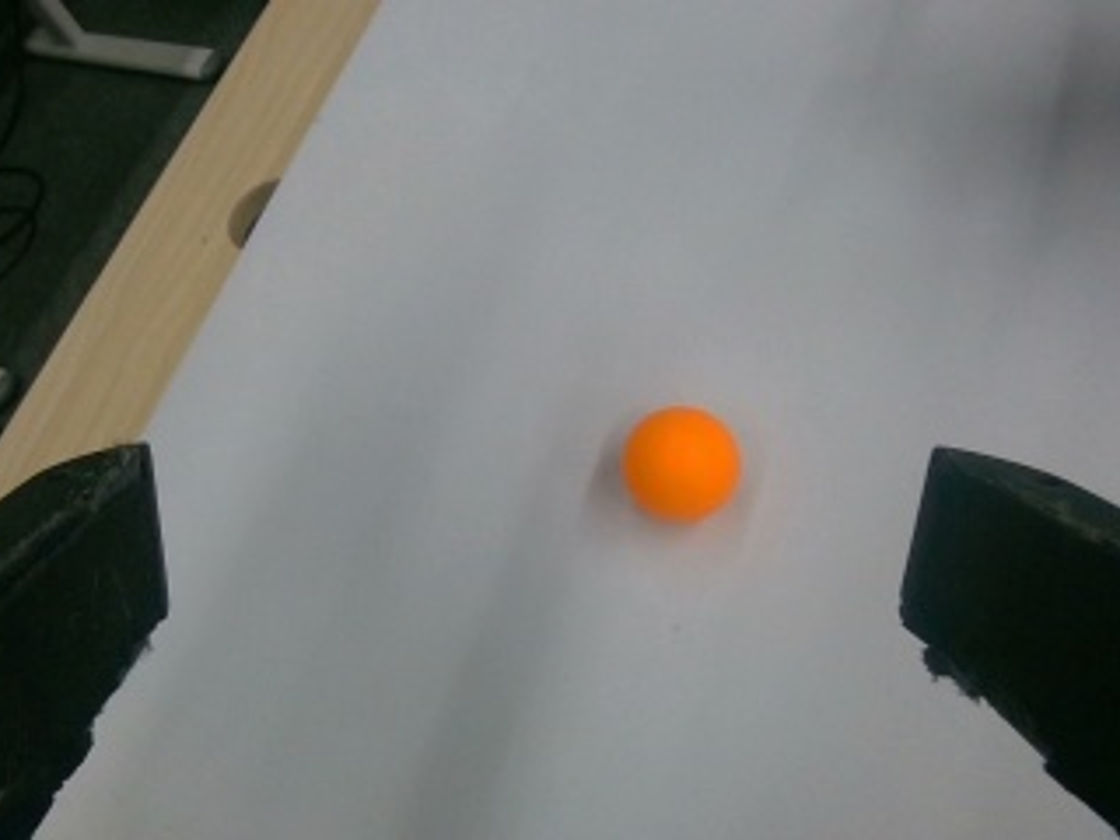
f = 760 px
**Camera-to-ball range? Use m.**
In this image, the depth of the ball is roughly 0.254 m.

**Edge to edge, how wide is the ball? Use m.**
To fit around the ball, the fingers should spread 0.042 m.

